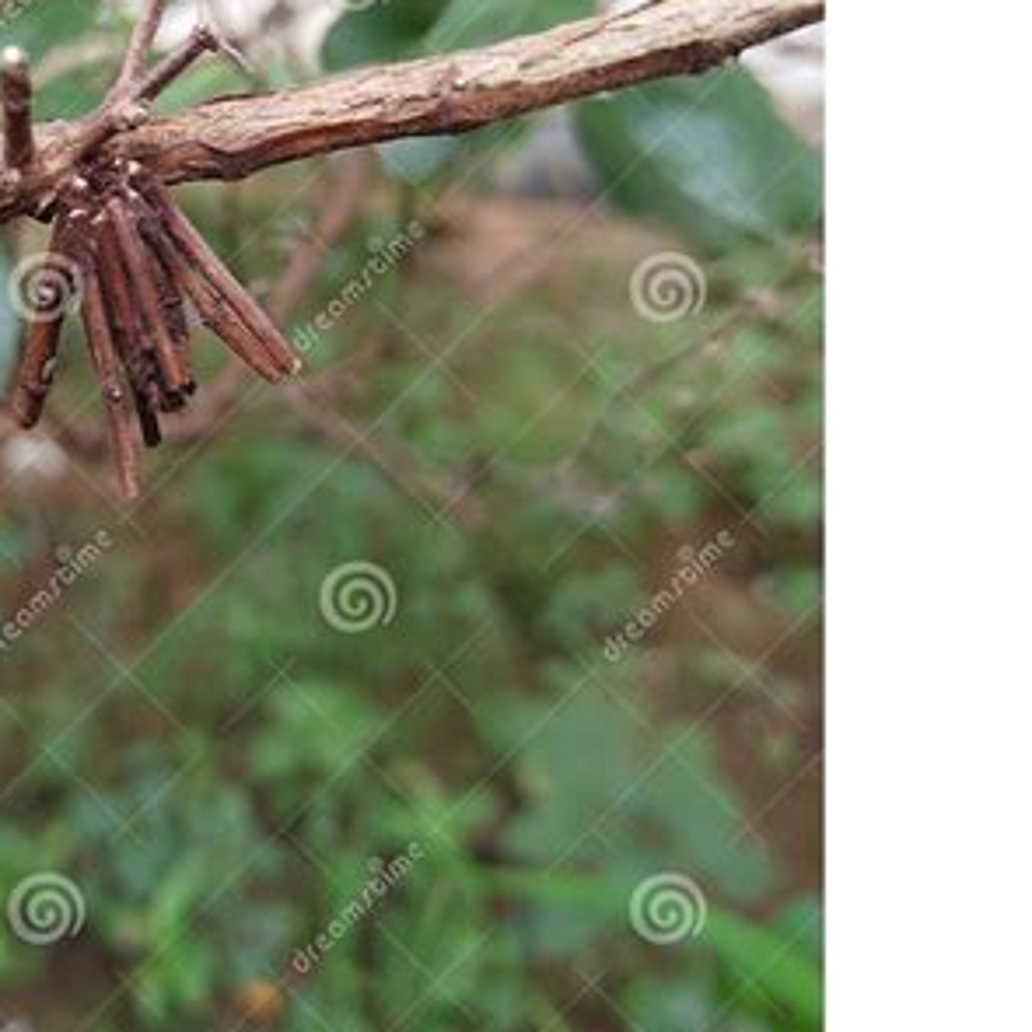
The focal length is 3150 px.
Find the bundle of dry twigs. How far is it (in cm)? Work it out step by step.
Location: (134, 309)
Endpoints: (103, 166), (138, 495)
Apparent size = sqrt((138 - 103)^2 + (495 - 166)^2) = 331 px
Actual size: about 4.2 cm
Depth = focal length * actual size / apparent size = 3150 * 4.2 / 331 = 40.0 cm
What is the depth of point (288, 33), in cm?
57.0
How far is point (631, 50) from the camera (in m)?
0.405
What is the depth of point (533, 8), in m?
0.486
